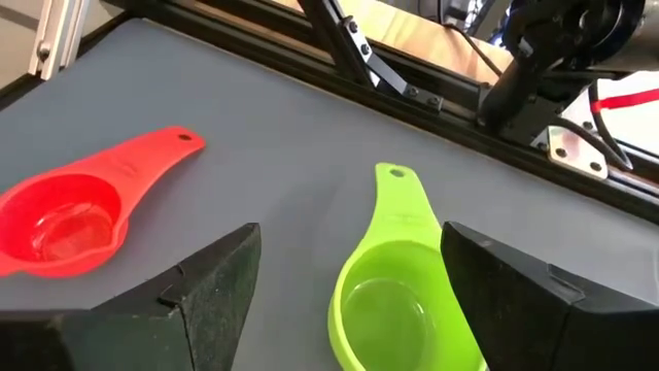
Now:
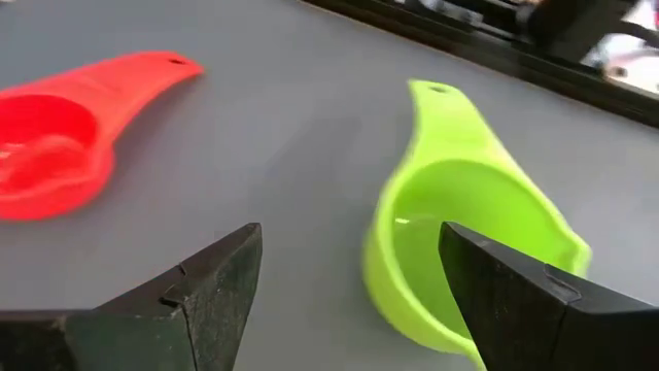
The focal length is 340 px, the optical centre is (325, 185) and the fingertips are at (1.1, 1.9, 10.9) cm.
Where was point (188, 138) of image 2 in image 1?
[190, 205]
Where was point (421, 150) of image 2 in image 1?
[373, 232]
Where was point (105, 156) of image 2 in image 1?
[123, 226]
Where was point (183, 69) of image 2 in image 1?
[190, 145]
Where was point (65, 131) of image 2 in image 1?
[96, 204]
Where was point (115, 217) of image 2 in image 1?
[128, 276]
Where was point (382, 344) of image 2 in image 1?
out of view
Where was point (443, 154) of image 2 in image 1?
[391, 235]
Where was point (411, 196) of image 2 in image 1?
[363, 269]
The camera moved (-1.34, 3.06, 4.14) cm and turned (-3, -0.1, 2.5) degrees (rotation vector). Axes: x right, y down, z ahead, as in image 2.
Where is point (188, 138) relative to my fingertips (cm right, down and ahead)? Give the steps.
Match in image 1: (190, 205)
Lens distortion: small
Corrected for the turn = (190, 205) rotated by (3, 0.1, -2.5) degrees = (192, 193)
Disparity in y = 193 − 138 = 55 px
Pixels from centre = 193 − 185 = 8 px
Depth = (focal length × move down − pixels from centre × move ahead) / disparity = (340 × 3.06 − 8 × 4.14) / 55 = (1040.4 − 33.12) / 55 = 1007.28 / 55 = 18.3 cm
Right of the camera = (x − centre x) × depth / focal length = (188 − 325) × 18.3 / 340 = -7.4 cm
Down from the camera = (y − centre y) × depth / focal length = (138 − 185) × 18.3 / 340 = -2.5 cm
From the fingertips = (right, down, depth) − fingertips = (-7.4, -2.5, 18.3) − (1.1, 1.9, 10.9) = (-8.5, -4.4, 7.4) cm
Is that point where the fingertips would close? no
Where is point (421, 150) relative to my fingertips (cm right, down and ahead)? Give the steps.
Match in image 1: (373, 232)
Lens distortion: small
Corrected for the turn = (373, 232) rotated by (3, 0.1, -2.5) degrees = (375, 212)
Disparity in y = 212 − 150 = 62 px
Pixels from centre = 212 − 185 = 27 px
Depth = (focal length × move down − pixels from centre × move ahead) / disparity = (340 × 3.06 − 27 × 4.14) / 62 = (1040.4 − 111.78) / 62 = 928.62 / 62 = 15.0 cm
Right of the camera = (x − centre x) × depth / focal length = (421 − 325) × 15.0 / 340 = 4.2 cm
Down from the camera = (y − centre y) × depth / focal length = (150 − 185) × 15.0 / 340 = -1.5 cm
From the fingertips = (right, down, depth) − fingertips = (4.2, -1.5, 15.0) − (1.1, 1.9, 10.9) = (3.1, -3.4, 4.1) cm
Is that point where the fingertips would close? no
